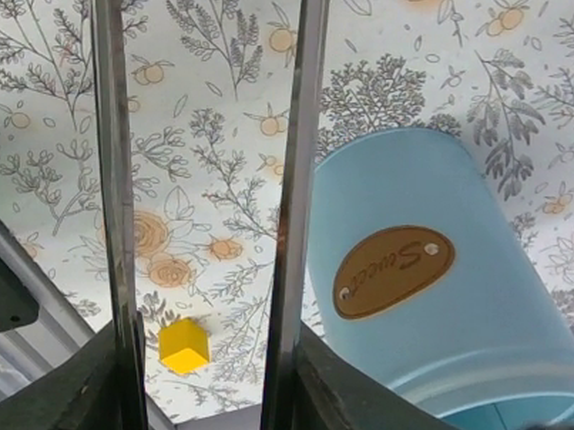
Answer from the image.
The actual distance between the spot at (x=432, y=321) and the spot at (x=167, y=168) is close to 6.2 in.
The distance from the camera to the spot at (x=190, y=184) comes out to 13.2 in.
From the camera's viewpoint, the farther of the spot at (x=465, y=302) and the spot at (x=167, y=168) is the spot at (x=167, y=168).
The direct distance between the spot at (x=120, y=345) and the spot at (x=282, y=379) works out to 1.2 in.
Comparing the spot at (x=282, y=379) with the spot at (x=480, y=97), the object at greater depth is the spot at (x=480, y=97).
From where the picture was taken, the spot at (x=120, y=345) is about 4.3 in away.
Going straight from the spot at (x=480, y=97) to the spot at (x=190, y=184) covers 6.2 in.
